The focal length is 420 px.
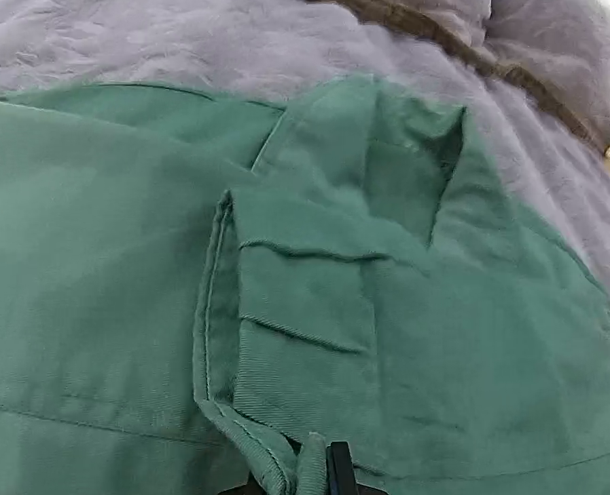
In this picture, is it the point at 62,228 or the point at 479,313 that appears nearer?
the point at 62,228

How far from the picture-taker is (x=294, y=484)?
0.097m

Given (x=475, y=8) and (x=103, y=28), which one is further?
(x=475, y=8)

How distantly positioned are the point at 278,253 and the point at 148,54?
152 millimetres

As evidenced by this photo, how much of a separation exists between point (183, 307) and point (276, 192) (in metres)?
0.065

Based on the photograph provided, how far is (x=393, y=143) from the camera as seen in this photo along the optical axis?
0.804ft

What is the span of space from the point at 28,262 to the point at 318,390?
4.27 inches

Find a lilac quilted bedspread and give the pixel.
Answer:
[28, 20]

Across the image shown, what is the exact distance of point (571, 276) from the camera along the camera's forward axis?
0.848ft

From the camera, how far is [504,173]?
0.298 m

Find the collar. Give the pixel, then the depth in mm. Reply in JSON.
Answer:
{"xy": [409, 156], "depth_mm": 249}

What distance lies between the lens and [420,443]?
0.148 meters

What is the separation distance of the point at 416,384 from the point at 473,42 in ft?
1.879

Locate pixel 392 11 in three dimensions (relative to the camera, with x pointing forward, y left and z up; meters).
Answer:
(0.403, -0.093, 0.266)

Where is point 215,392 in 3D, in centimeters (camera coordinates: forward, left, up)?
(12.4, 2.8, -4.5)

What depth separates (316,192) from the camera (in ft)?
0.633

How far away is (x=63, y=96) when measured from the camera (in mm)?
161

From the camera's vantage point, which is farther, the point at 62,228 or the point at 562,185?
the point at 562,185

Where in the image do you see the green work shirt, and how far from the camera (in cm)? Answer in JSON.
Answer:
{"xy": [42, 359], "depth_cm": 10.3}

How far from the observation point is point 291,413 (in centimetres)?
13.0
